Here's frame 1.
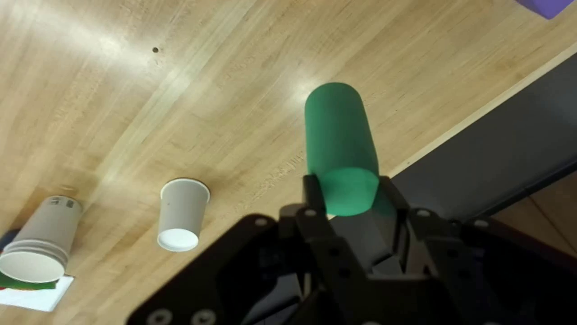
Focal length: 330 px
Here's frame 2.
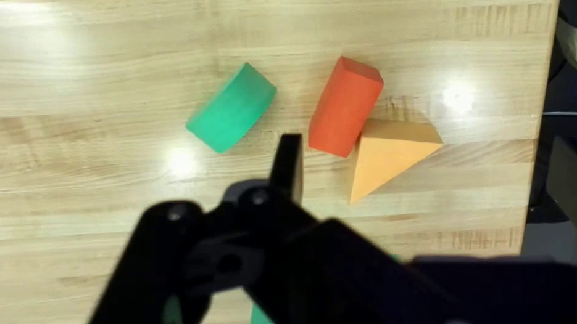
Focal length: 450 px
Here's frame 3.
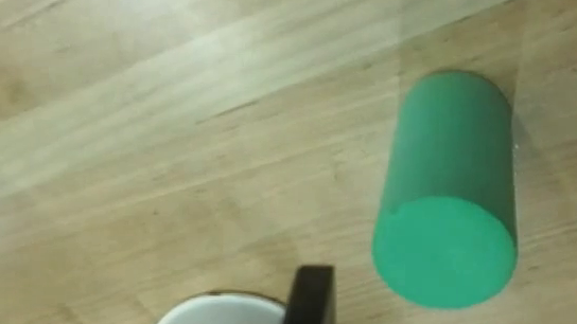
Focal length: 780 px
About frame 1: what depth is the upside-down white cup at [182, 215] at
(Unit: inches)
Looks like 19.0in.
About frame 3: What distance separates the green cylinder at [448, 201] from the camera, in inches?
Its depth is about 7.5in.
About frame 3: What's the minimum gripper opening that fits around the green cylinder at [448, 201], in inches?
It's about 1.4in across.
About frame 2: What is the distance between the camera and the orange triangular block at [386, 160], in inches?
15.4in, roughly.
